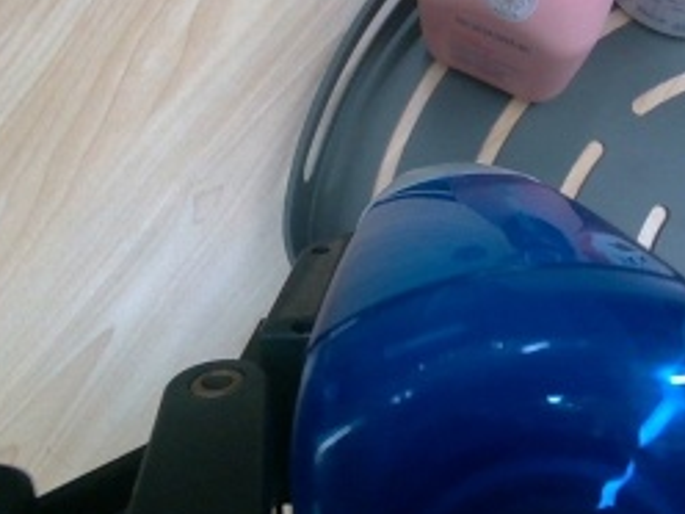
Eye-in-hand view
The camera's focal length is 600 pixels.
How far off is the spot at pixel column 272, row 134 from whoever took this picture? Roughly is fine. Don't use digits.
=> Two hundred ninety millimetres.
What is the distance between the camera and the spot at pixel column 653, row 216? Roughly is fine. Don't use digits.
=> Two hundred fifty-four millimetres.
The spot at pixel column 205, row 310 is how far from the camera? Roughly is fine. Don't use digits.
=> Two hundred eighty-nine millimetres.
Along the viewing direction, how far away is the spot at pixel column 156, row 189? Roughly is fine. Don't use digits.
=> Two hundred ninety-eight millimetres.
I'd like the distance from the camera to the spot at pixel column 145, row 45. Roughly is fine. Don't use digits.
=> Three hundred four millimetres.
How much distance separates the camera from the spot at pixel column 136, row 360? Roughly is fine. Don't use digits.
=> Two hundred ninety-four millimetres.
